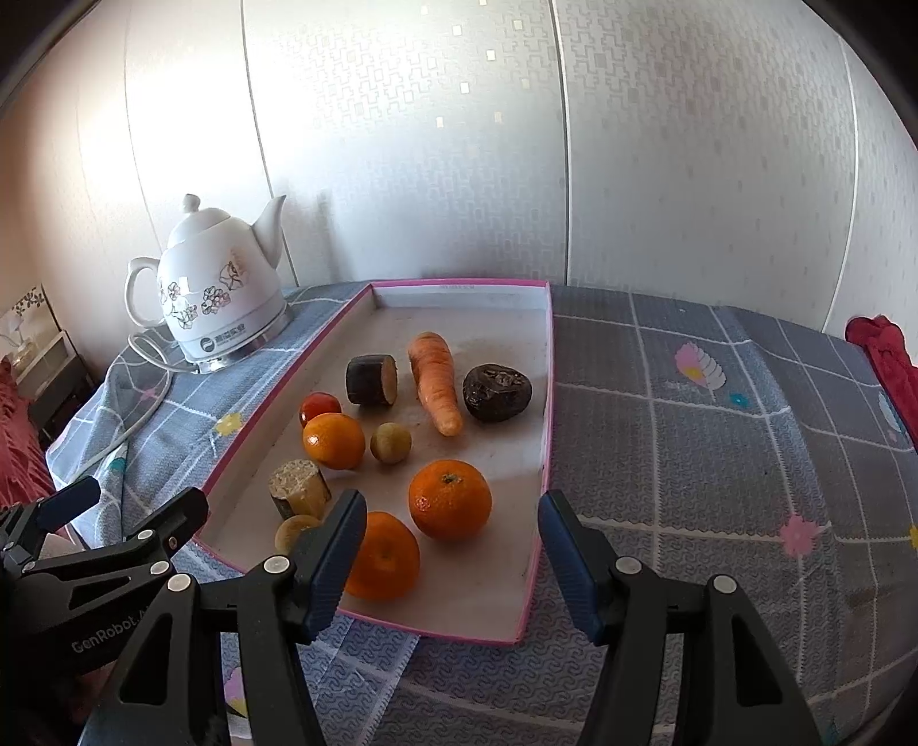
**dist the tray seen at (x=473, y=591) to the carrot seen at (x=428, y=353), in inches? No need to be exact.**
6 inches.

**Can you estimate how wide the carrot seen at (x=428, y=353) actually is, in inches? No need to be exact.**
1 inch.

